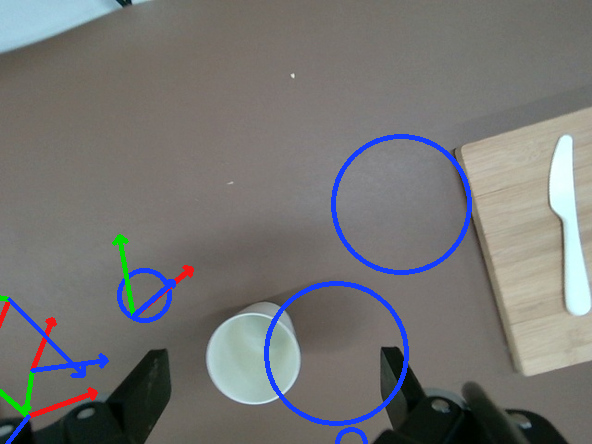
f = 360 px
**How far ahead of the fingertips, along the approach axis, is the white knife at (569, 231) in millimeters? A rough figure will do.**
179 mm

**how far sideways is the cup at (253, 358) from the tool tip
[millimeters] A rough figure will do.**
Left by 31 mm

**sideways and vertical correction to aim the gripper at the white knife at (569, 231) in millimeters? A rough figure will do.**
Right by 273 mm, then up by 31 mm

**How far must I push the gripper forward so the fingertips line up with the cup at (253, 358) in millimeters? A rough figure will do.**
182 mm

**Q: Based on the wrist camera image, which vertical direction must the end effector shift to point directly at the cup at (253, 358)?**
Down

